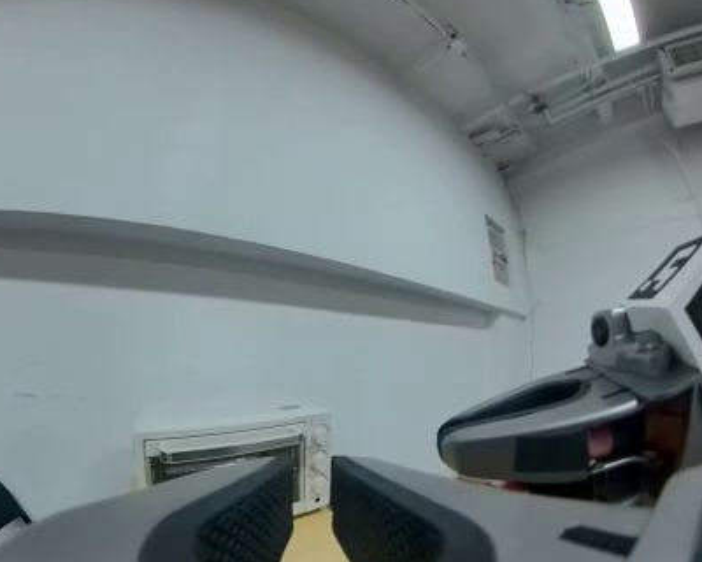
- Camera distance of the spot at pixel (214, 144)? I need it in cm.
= 80.5
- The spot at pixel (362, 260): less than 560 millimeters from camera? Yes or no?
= No
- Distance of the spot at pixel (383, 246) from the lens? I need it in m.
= 1.206
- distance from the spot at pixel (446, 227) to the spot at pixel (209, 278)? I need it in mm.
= 1388
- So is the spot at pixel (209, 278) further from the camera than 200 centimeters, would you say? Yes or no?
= No
